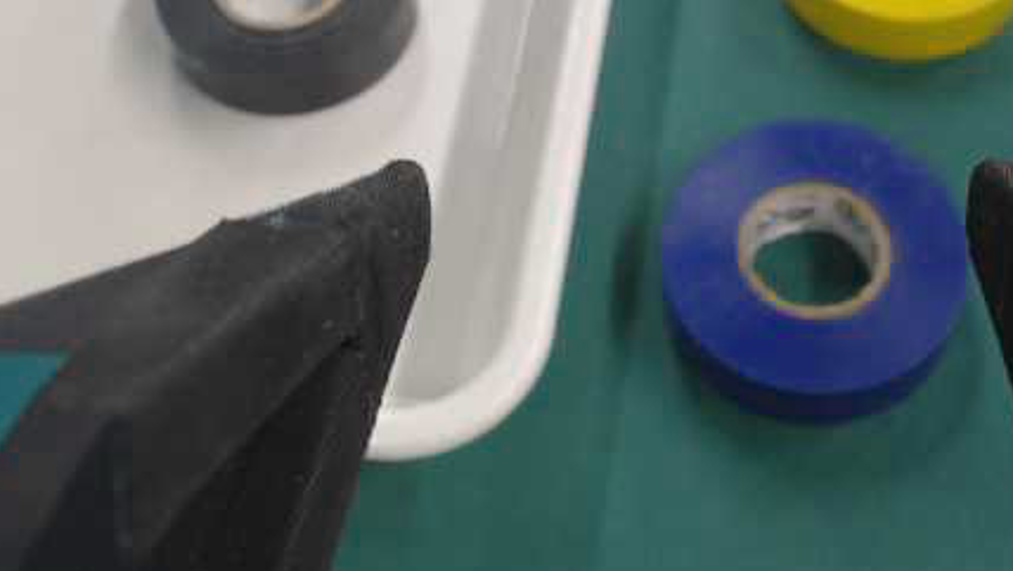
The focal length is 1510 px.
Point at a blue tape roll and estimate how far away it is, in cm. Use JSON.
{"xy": [846, 361], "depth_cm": 34.7}
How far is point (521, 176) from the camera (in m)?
0.385
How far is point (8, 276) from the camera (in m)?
0.377
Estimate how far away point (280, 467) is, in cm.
13.6
